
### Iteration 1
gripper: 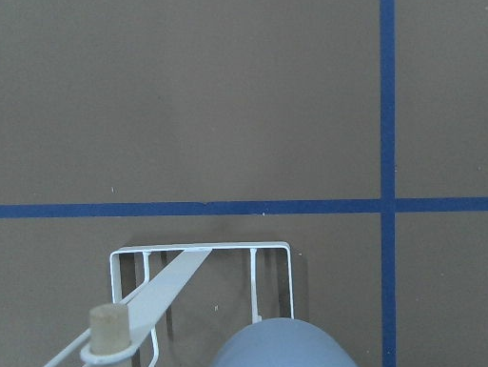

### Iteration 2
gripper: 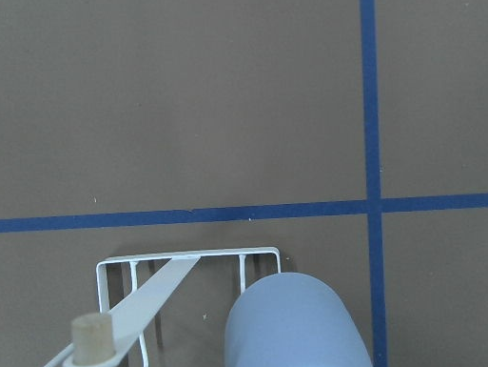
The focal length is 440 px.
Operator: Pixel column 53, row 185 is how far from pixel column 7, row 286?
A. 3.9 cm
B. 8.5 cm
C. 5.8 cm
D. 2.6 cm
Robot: B
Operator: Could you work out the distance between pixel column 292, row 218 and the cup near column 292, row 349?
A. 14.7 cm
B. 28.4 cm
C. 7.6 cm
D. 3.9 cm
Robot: A
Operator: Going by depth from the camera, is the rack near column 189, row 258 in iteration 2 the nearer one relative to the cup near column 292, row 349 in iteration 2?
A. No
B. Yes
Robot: A
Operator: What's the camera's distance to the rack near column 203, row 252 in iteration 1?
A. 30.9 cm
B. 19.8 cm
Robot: A
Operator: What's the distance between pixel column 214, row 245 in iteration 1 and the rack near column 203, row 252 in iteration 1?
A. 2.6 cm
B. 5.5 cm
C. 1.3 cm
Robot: C
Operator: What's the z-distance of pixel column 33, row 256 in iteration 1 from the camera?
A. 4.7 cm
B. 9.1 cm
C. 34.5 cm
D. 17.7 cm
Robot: C
